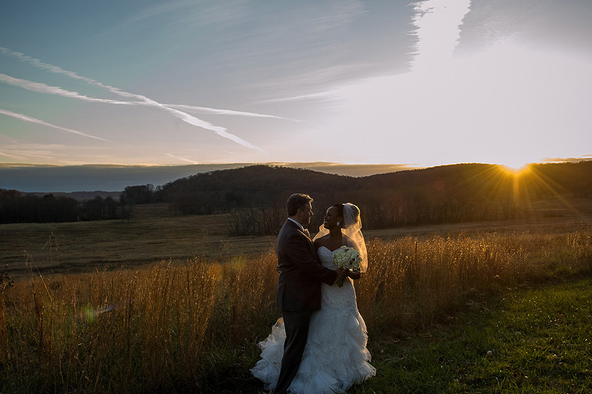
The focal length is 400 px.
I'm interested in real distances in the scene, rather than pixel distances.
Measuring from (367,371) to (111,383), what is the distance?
10.4 feet

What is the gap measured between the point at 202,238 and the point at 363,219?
97.0 feet

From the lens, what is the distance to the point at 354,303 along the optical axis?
5440mm

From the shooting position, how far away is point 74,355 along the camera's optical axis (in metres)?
4.78

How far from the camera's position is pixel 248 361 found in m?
6.03

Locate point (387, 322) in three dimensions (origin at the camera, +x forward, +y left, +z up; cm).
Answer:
(779, -184, -252)

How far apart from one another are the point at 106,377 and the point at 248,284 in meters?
3.68

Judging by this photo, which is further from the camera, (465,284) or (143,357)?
(465,284)

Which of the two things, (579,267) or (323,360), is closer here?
(323,360)

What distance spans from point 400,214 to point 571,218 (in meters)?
27.4

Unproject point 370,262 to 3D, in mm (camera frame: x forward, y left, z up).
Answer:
(9254, -1771, -1553)

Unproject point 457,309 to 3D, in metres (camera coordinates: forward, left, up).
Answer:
(9.07, -3.82, -2.66)

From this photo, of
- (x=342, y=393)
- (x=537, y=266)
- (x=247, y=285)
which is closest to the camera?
(x=342, y=393)

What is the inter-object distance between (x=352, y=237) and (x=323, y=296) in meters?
0.95

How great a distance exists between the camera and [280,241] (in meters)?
5.21

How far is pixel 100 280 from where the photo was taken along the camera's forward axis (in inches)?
227

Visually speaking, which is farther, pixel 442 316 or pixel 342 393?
pixel 442 316

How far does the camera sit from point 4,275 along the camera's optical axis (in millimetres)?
7630

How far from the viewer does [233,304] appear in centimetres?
724

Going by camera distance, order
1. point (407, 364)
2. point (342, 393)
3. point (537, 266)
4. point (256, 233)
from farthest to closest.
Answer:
1. point (256, 233)
2. point (537, 266)
3. point (407, 364)
4. point (342, 393)

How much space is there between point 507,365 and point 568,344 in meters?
1.39

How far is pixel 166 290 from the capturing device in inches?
222

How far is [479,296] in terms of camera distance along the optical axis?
10.1 m
